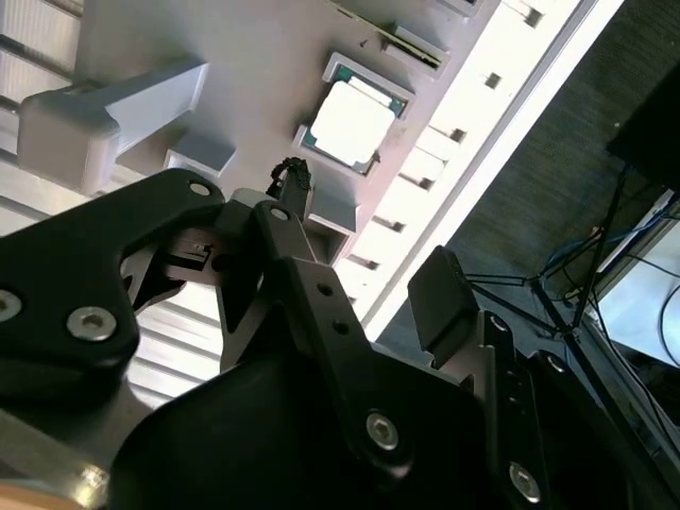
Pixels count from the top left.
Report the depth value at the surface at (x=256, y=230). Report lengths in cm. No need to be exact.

Roughly 11 cm.

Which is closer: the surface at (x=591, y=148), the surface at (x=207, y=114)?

It's the surface at (x=207, y=114).

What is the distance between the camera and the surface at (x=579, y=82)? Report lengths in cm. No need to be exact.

Approximately 104 cm.

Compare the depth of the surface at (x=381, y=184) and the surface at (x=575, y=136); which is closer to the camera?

The surface at (x=381, y=184) is closer.

